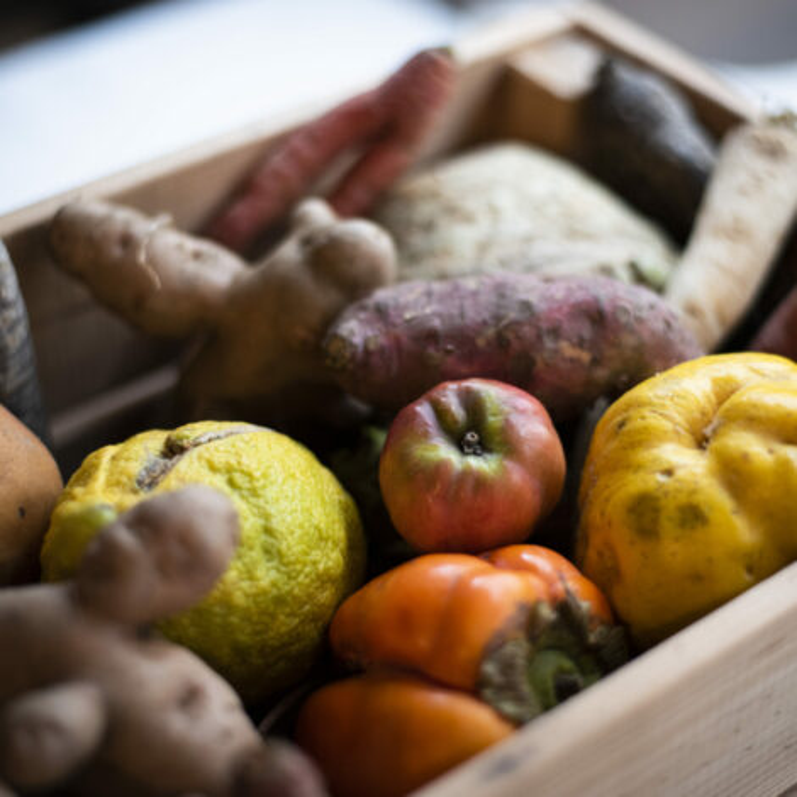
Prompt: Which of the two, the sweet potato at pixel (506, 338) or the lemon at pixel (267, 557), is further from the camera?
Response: the sweet potato

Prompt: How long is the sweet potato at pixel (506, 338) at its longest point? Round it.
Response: approx. 6 inches

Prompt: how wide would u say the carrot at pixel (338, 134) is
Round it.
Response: approx. 2 inches

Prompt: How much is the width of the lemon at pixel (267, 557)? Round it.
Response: approx. 3 inches

